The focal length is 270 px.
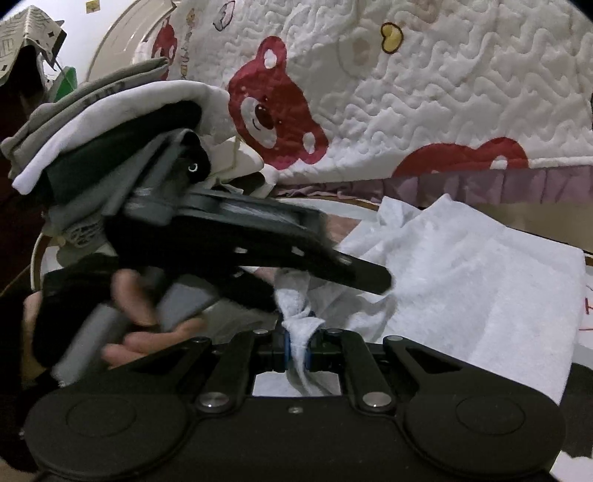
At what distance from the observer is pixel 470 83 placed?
214 millimetres

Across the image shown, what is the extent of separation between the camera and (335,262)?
158 mm

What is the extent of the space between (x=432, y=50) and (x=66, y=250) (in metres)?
0.53

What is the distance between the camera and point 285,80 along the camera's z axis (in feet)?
1.24

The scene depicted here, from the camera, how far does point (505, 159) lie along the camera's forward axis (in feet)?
0.77

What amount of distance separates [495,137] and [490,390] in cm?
30.7

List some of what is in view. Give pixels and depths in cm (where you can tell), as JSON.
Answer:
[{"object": "bear quilt", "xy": [408, 104], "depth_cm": 28.7}, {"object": "pale grey garment", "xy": [463, 282]}]

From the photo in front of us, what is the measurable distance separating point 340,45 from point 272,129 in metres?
0.22

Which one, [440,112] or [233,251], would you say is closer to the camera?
[233,251]

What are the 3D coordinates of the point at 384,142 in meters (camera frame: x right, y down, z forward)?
(0.124, -0.158, 0.343)

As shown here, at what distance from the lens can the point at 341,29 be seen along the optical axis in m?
0.27

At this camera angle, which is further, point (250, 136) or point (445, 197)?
point (250, 136)

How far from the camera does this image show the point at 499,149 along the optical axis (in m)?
0.23

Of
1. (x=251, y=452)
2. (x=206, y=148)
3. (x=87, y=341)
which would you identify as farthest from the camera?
(x=206, y=148)

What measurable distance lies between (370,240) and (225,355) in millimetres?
260

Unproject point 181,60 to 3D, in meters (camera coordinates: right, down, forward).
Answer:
(-0.291, -0.506, 0.530)

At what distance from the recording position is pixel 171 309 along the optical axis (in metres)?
0.14

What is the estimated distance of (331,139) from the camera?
408 millimetres
